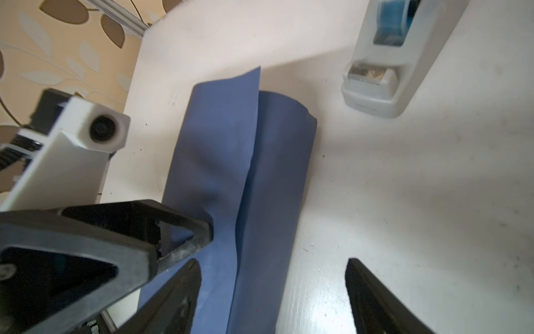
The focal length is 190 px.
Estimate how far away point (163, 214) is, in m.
0.164
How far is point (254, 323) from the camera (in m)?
0.158
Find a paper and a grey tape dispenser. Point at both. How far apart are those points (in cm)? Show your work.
Paper: pixel (231, 161), depth: about 15.3 cm
Grey tape dispenser: pixel (390, 58), depth: about 14.1 cm
Difference in the image plane: about 14.3 cm
Depth difference = 15.3 - 14.1 = 1.2 cm
Straight-line distance = sqrt(difference in the image plane^2 + depth difference^2) = sqrt(14.3^2 + 1.2^2) = 14.4 cm
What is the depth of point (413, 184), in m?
0.143
